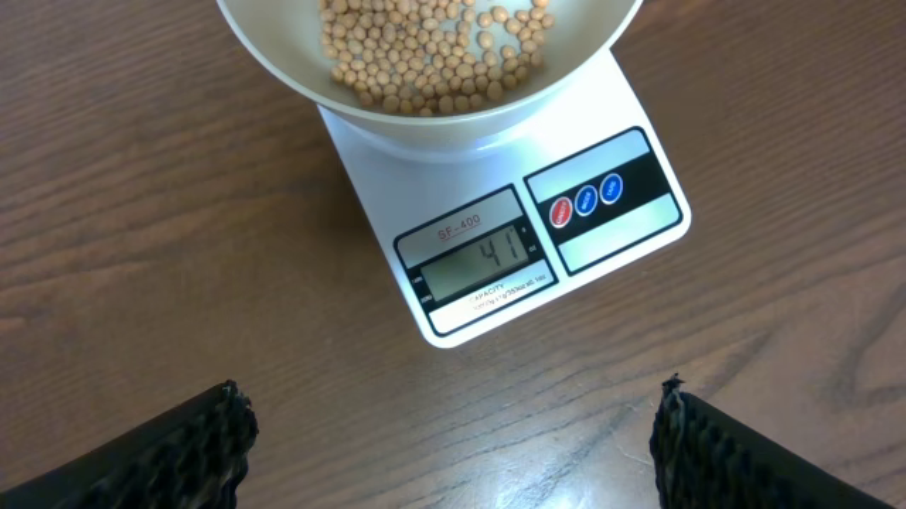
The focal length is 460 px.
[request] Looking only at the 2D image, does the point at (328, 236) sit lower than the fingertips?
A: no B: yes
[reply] A: no
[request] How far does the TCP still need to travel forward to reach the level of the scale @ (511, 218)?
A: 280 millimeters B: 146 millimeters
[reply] B: 146 millimeters
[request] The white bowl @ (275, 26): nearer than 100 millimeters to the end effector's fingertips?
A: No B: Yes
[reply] A: No
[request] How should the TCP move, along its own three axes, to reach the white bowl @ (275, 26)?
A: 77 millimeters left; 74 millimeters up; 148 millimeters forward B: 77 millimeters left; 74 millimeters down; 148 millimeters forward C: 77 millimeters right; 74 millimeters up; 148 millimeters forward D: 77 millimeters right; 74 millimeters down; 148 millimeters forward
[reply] A: 77 millimeters left; 74 millimeters up; 148 millimeters forward
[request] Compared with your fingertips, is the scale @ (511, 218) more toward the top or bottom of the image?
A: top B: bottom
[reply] A: top
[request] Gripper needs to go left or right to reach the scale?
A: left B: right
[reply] B: right
